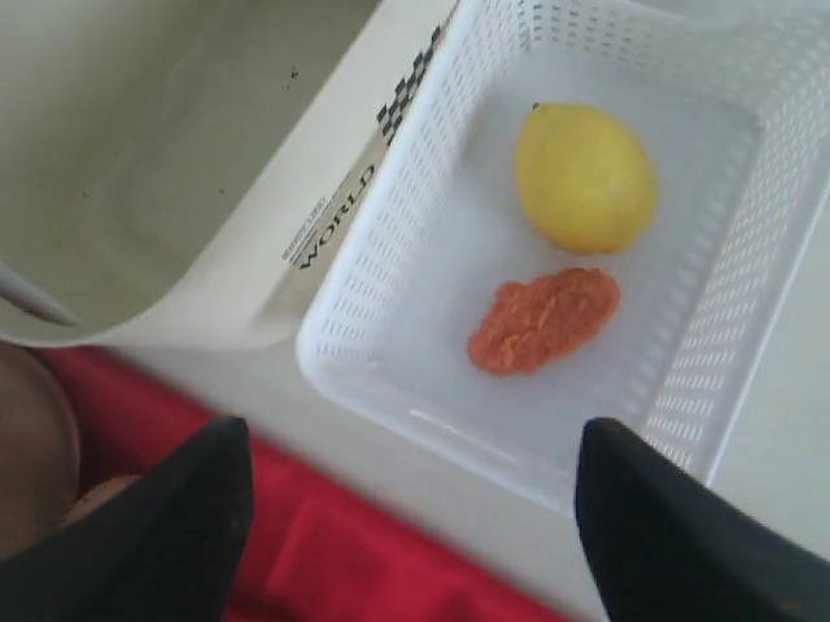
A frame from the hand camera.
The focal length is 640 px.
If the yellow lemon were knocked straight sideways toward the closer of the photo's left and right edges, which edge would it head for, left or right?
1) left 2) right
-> 2)
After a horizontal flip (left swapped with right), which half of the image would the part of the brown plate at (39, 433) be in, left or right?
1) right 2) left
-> 1)
